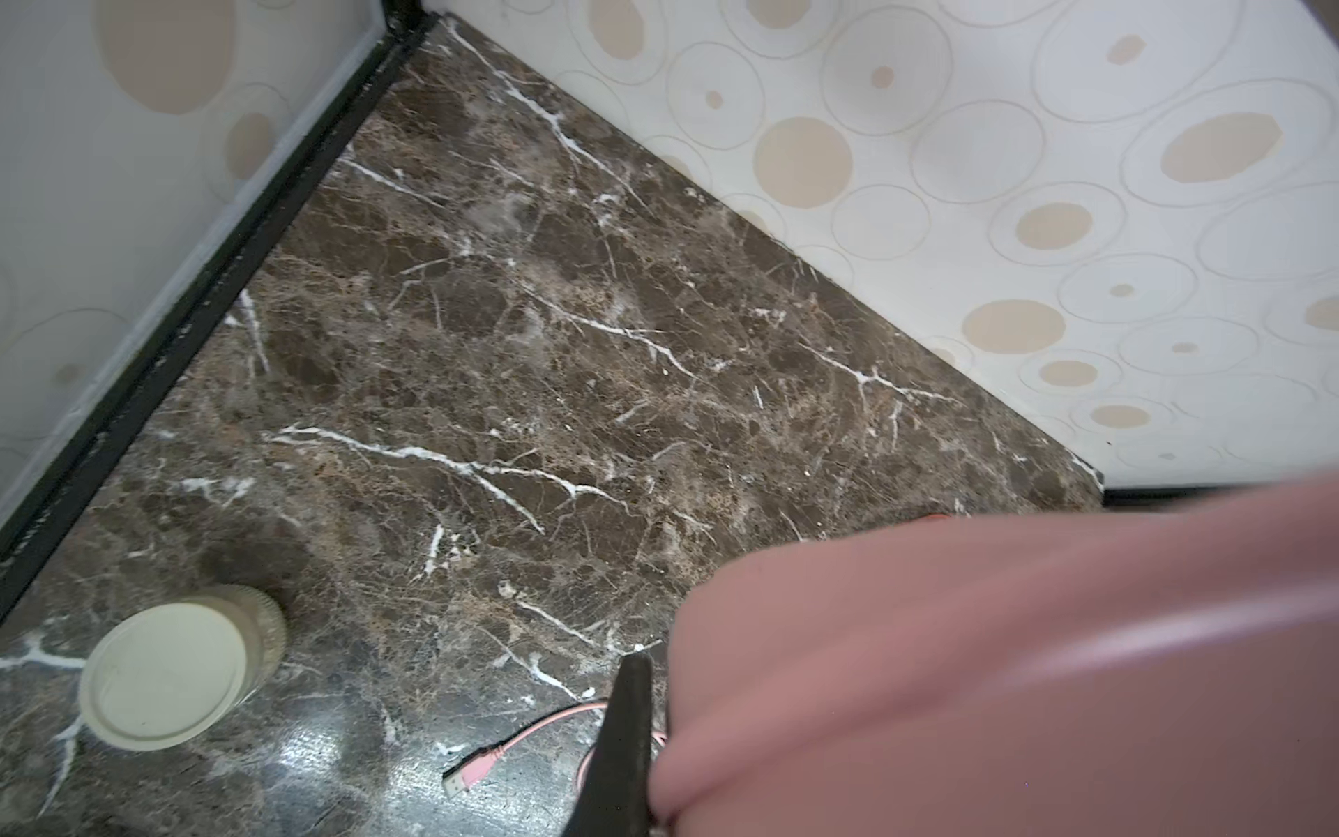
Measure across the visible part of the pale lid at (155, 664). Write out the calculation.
Actual span ≈ 7.8 cm
Edge pixels: (129, 618), (195, 735)
Apparent span = √((195 − 129)² + (735 − 618)²) = 134 px
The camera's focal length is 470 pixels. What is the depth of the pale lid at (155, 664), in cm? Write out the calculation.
Distance from the camera = focal length × actual span ÷ apparent span = 470 × 7.8 ÷ 134 = 27.4 cm
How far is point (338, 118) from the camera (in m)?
0.469
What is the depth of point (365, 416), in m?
0.408
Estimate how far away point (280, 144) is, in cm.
44.8
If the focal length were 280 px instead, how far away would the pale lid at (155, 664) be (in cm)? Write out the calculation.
Distance from the camera = focal length × actual span ÷ apparent span = 280 × 7.8 ÷ 134 = 16.3 cm
